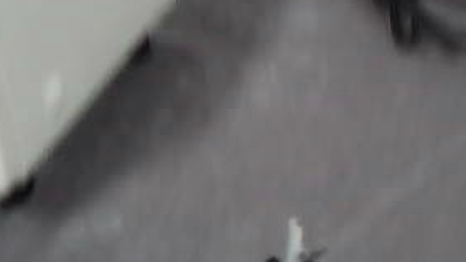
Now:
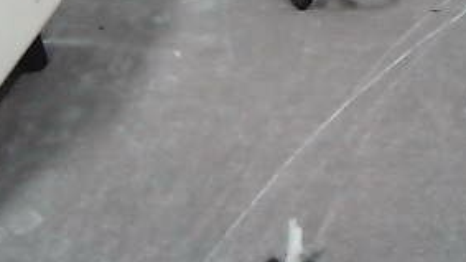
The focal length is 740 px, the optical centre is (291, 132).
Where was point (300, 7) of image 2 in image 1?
[401, 45]
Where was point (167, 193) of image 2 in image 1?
[241, 221]
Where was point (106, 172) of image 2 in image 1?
[187, 186]
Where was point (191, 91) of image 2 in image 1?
[281, 115]
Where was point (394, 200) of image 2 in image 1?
out of view
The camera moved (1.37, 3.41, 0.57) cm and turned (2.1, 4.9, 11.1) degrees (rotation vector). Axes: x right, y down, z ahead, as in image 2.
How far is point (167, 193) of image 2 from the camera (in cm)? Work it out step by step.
In image 1: (241, 221)
Lens distortion: small
Without the rotation = (241, 221) rotated by (-2.1, -4.9, -11.1) degrees = (198, 264)
Disparity in y = 264 - 193 = 71 px
Pixels from centre = 264 - 132 = 132 px
Depth = (focal length · move down - pixels from centre · move ahead) / disparity = (740 · 3.41 - 132 · 0.57) / 71 = (2523.4 - 75.24) / 71 = 2448.16 / 71 = 34.5 cm
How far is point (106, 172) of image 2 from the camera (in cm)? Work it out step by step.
In image 1: (187, 186)
Lens distortion: small
Without the rotation = (187, 186) rotated by (-2.1, -4.9, -11.1) degrees = (137, 240)
Disparity in y = 240 - 172 = 68 px
Pixels from centre = 240 - 132 = 108 px
Depth = (focal length · move down - pixels from centre · move ahead) / disparity = (740 · 3.41 - 108 · 0.57) / 68 = (2523.4 - 61.56) / 68 = 2461.84 / 68 = 36.2 cm
